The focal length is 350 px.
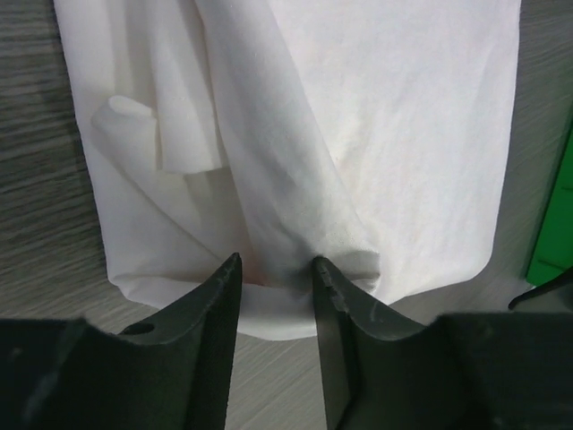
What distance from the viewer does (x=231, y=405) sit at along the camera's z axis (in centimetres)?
21.1

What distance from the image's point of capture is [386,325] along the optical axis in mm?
72

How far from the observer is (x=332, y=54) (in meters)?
0.146

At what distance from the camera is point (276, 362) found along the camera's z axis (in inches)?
8.94

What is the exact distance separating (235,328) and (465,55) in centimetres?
19.5

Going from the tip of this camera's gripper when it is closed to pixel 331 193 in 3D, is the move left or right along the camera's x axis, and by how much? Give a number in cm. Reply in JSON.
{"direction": "right", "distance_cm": 2.0}

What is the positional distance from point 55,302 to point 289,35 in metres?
0.134

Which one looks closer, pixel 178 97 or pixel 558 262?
pixel 178 97

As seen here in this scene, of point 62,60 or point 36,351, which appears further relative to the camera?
point 62,60

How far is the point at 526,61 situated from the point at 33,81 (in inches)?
15.78

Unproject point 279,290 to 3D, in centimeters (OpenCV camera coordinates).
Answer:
(-0.3, 3.0, 14.6)

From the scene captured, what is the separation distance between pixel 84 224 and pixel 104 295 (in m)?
0.032

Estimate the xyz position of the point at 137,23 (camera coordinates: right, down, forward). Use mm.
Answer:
(-51, -66, 119)

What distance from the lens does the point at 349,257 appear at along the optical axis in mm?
147

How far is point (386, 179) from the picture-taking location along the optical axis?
18.5 centimetres

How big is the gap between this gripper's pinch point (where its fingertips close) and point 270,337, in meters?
0.037

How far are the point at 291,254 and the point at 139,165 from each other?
0.064 m

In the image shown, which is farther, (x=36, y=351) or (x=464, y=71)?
(x=464, y=71)

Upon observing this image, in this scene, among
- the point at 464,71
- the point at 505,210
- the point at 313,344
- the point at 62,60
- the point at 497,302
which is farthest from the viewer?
the point at 497,302

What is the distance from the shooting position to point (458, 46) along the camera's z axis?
0.641ft

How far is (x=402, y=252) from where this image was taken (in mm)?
208

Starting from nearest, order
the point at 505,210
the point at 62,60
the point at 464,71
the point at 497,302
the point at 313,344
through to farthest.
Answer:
the point at 62,60, the point at 464,71, the point at 313,344, the point at 505,210, the point at 497,302

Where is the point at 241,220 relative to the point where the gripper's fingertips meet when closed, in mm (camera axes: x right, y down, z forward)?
(-16, -17, -2)

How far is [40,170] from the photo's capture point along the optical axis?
115 millimetres

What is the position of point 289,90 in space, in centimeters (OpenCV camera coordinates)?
(0.1, -4.2, 11.7)

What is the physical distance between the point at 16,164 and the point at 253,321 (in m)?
0.102

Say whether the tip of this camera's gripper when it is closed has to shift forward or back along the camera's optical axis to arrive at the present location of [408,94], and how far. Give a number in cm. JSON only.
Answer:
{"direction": "forward", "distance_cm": 3.0}
